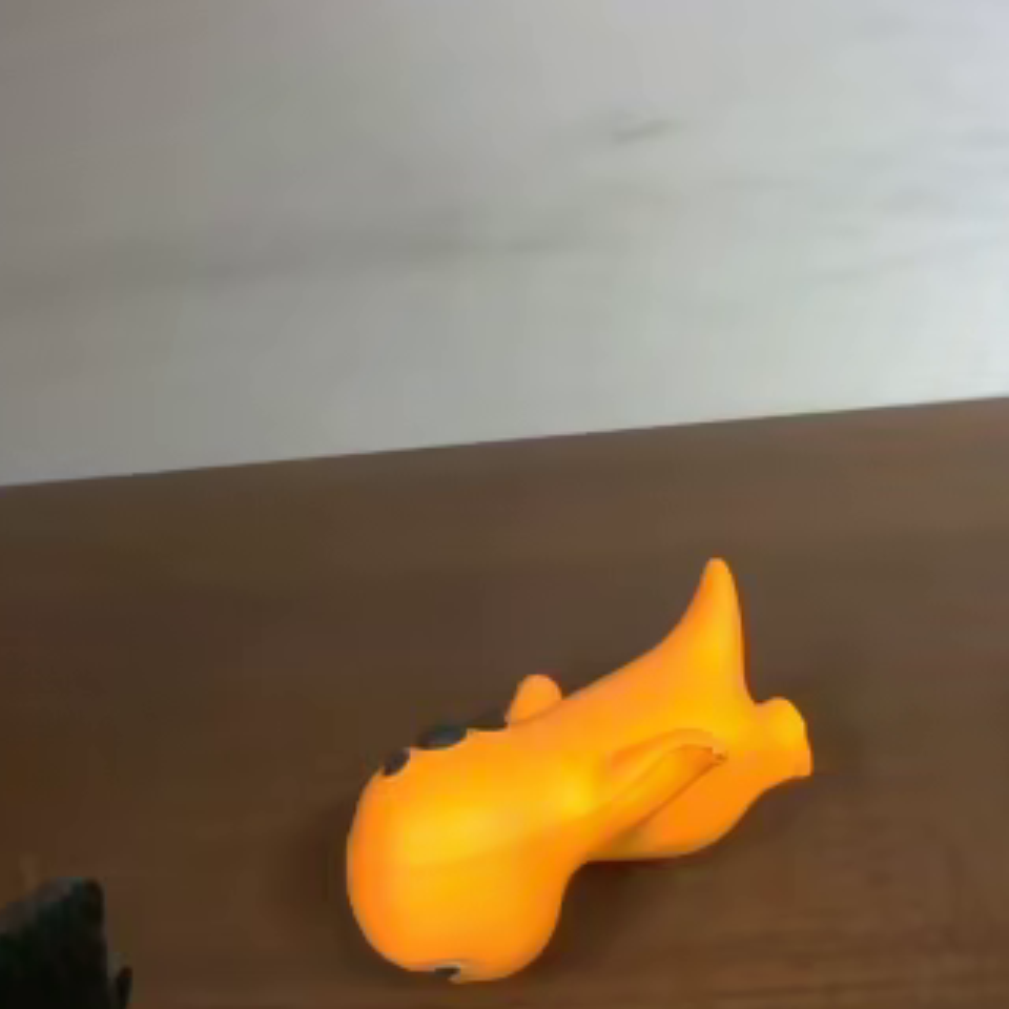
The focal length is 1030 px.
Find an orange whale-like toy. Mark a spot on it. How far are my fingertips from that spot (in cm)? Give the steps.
Where the fingertips would meet: at (607, 926), depth: about 9.5 cm
Orange whale-like toy: at (547, 821), depth: about 27.5 cm
Ahead = object depth - fingertip depth = 27.5 - 9.5 = 18.0 cm
Right of the fingertips: about -1.8 cm
Down from the fingertips: about 3.5 cm
Straight-line distance = sqrt(ahead^2 + right^2 + down^2) = sqrt(18.0^2 + (-1.8)^2 + 3.5^2) = 18.4 cm
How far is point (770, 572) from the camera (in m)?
0.47
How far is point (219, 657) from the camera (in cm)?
46.6
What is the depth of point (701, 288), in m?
0.59
